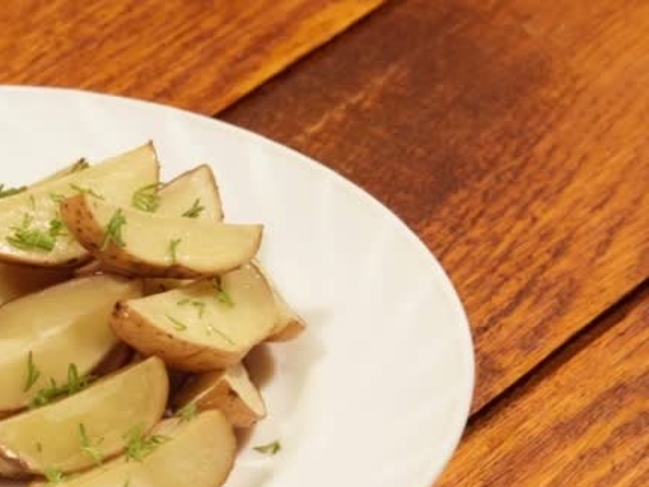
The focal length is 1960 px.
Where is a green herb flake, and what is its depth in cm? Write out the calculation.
Location: (62, 389)
Edges: (31, 404), (93, 375)
Apparent size = sqrt((93 - 31)**2 + (404 - 375)**2) = 68 px
Physical size ~ 1.8 cm
Distance from the camera = focal length * physical size / apparent size = 1960 * 1.8 / 68 = 51.9 cm
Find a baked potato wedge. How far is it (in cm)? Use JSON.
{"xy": [40, 218], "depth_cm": 52.9}
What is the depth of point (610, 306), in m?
0.60
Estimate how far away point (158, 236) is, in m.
0.52
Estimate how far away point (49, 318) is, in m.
0.51
